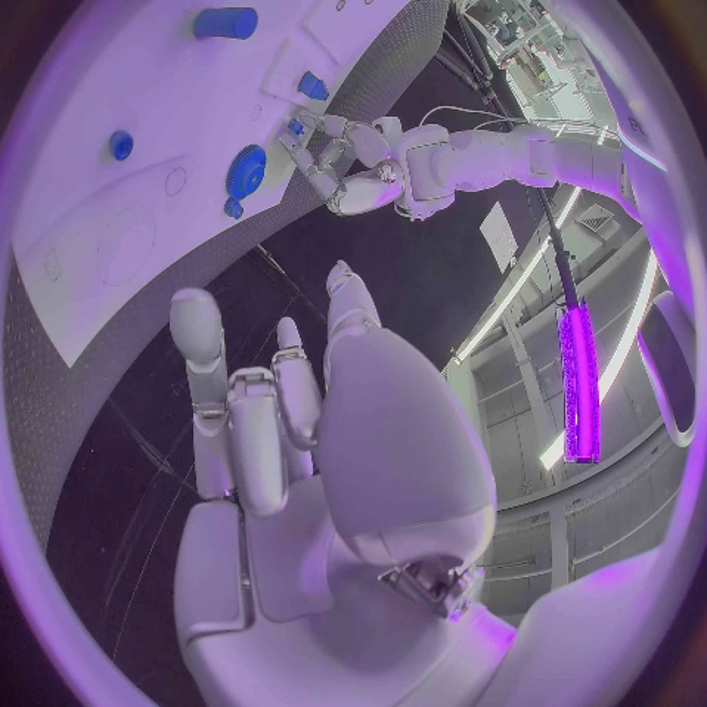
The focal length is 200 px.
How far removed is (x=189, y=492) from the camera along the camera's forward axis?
500 millimetres

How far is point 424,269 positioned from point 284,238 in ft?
2.32

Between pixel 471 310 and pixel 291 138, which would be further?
pixel 471 310

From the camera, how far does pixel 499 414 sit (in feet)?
7.60

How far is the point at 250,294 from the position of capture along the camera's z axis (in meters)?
0.75

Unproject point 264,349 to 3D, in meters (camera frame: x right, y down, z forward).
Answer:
(-0.366, -0.015, 0.778)

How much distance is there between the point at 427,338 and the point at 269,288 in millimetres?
854

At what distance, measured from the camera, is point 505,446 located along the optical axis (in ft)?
6.65

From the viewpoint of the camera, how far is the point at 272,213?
35.1 centimetres

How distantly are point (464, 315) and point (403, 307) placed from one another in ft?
1.27

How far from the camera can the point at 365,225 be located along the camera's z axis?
34.15 inches

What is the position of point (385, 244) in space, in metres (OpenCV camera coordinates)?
(0.157, -0.419, 0.901)

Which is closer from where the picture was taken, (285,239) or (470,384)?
(285,239)

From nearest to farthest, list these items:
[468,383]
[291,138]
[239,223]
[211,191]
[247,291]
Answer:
1. [211,191]
2. [291,138]
3. [239,223]
4. [247,291]
5. [468,383]

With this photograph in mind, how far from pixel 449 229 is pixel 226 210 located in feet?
3.45

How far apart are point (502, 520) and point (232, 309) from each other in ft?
8.39

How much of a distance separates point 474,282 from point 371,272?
0.62m

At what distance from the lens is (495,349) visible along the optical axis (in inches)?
103.11

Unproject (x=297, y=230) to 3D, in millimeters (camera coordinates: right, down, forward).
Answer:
(-255, -451, 832)

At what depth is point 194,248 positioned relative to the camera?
19.6cm

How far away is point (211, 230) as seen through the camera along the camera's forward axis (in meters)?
0.21

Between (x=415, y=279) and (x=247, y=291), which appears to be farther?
(x=415, y=279)

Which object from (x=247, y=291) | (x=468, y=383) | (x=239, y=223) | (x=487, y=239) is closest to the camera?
(x=239, y=223)
